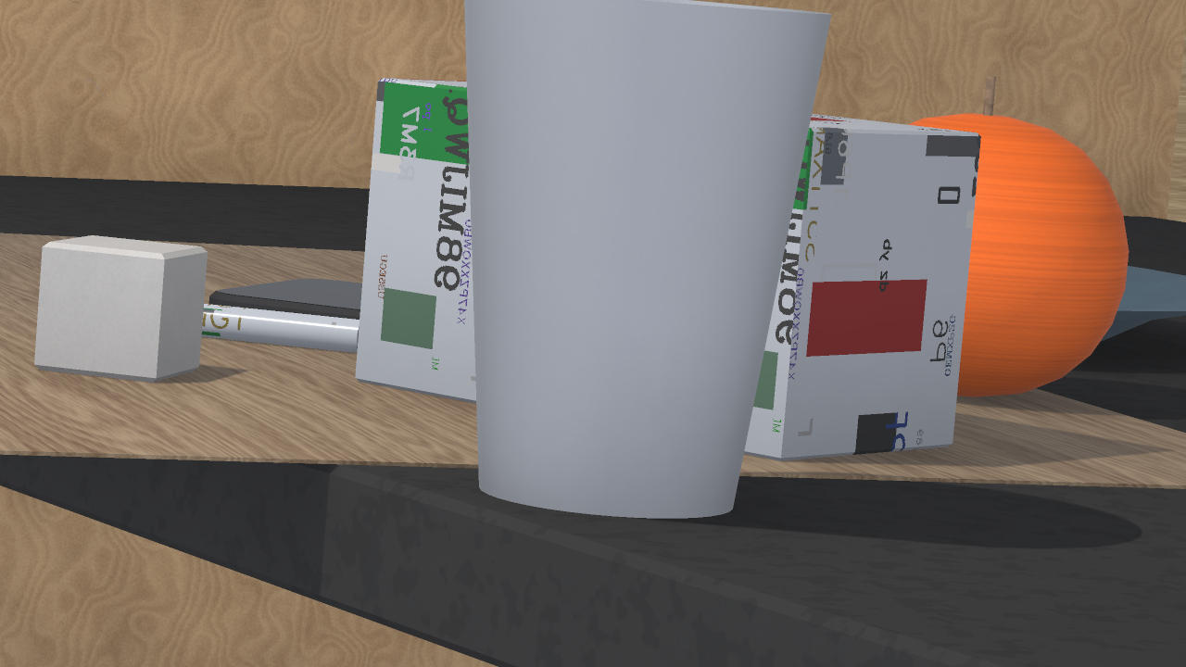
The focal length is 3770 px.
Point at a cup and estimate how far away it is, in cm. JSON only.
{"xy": [628, 241], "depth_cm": 71.7}
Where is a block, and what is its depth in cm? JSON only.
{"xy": [120, 308], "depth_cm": 86.8}
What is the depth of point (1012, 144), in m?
0.957
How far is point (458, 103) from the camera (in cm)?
88.0
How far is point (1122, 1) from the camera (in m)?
1.830
